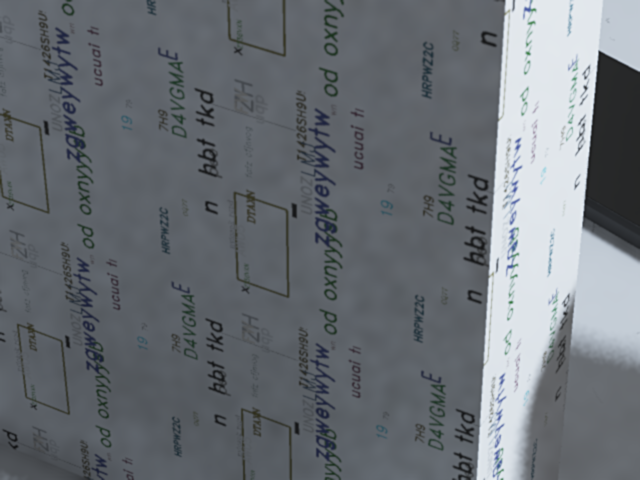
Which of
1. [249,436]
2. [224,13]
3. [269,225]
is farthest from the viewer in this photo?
[249,436]

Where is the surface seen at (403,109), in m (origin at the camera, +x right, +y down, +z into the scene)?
(0.018, -0.028, 0.460)

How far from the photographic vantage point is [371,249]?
1.600 feet

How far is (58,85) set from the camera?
50.8 centimetres

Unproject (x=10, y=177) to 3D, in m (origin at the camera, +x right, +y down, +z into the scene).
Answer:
(-0.077, -0.015, 0.535)

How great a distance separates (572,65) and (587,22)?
0.034ft

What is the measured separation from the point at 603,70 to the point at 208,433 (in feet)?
0.798

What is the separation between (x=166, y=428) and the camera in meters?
0.561

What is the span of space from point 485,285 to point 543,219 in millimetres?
30

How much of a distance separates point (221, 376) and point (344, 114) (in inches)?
3.84

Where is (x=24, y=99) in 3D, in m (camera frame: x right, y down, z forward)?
(-0.071, -0.034, 0.517)

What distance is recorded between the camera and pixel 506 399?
0.515 meters

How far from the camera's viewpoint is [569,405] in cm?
61.4

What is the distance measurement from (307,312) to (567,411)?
13.0 centimetres

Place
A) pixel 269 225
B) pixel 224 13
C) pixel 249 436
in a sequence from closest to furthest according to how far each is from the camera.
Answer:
pixel 224 13
pixel 269 225
pixel 249 436

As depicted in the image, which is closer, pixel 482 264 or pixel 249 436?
pixel 482 264

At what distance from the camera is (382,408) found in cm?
51.6

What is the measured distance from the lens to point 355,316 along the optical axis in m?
0.503

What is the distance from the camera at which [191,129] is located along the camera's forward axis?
1.623 ft

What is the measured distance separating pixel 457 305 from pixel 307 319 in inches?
1.71

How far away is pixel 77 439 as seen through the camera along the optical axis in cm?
58.3

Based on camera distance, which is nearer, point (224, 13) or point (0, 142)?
point (224, 13)
